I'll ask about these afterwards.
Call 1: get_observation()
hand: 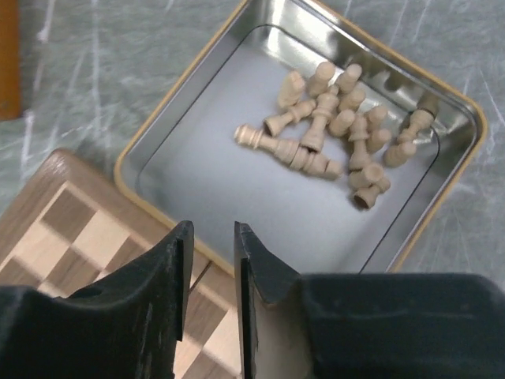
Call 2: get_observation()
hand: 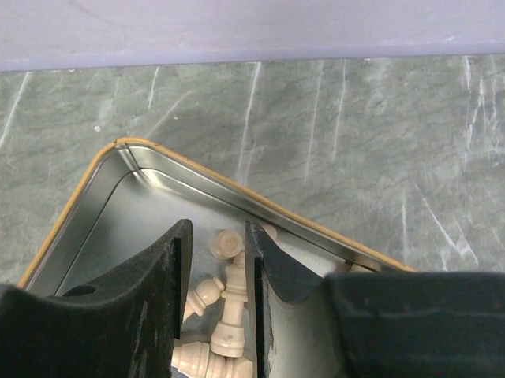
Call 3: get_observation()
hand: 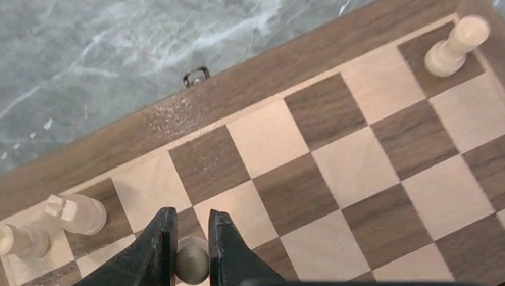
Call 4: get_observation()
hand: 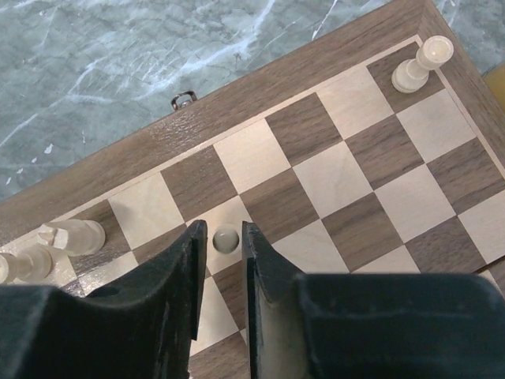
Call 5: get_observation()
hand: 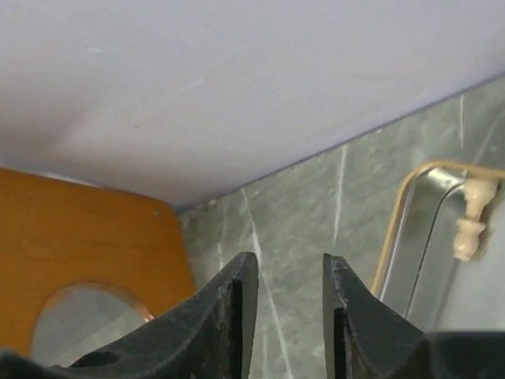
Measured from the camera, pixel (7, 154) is 13.1 inches away.
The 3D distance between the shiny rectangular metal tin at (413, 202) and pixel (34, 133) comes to 8.7 inches.
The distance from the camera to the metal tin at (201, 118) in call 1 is 10.9 inches.
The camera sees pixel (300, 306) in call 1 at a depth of 1.5 inches.
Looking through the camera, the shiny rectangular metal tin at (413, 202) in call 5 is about 10.7 inches away.
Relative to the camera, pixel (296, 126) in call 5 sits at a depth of 12.9 inches.
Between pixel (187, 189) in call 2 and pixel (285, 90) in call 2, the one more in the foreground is pixel (187, 189) in call 2.
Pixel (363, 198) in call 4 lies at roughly 6.9 inches from the camera.
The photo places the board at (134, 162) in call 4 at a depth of 7.0 inches.
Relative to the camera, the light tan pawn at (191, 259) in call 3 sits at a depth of 5.1 inches.
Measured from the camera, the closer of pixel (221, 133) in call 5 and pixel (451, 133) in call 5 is pixel (451, 133) in call 5.
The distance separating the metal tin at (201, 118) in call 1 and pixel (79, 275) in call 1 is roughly 5.9 inches.
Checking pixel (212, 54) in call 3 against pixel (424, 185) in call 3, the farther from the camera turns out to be pixel (212, 54) in call 3.
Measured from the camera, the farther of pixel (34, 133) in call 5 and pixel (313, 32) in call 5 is pixel (34, 133) in call 5.
